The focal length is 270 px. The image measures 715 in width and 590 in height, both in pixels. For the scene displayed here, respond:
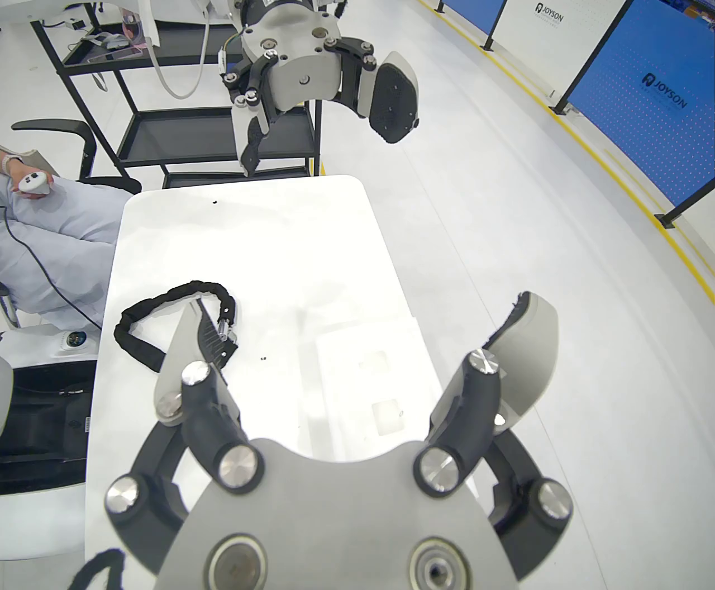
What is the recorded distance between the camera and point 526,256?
1488 mm

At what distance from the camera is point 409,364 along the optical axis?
479mm

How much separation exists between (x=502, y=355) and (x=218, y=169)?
181.4 centimetres

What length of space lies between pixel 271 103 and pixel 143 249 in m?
0.536

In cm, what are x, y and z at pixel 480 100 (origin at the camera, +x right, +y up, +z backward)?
(123.1, 168.7, -233.5)

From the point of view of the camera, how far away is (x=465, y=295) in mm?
1323

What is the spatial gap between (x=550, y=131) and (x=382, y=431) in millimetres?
2994

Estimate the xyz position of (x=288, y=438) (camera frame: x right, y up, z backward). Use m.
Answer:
(-0.098, -0.256, -0.432)

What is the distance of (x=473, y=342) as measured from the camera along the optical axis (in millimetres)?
1201

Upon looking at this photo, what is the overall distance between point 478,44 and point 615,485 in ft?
14.328

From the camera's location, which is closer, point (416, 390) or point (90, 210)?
point (416, 390)

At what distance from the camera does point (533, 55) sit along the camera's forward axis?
2.481 meters

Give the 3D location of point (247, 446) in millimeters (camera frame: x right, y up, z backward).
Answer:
(-23, -38, -60)

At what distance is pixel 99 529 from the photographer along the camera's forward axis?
1.125 ft

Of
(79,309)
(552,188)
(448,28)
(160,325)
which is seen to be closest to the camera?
(160,325)

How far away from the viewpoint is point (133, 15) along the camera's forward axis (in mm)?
740

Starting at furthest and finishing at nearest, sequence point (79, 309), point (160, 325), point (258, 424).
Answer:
point (79, 309) → point (160, 325) → point (258, 424)

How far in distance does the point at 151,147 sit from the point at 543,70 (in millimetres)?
3504

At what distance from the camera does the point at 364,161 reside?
171.3 centimetres

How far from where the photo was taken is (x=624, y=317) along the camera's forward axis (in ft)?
4.381

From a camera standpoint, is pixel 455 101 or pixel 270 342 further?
pixel 455 101

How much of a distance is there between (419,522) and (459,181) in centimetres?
197.0
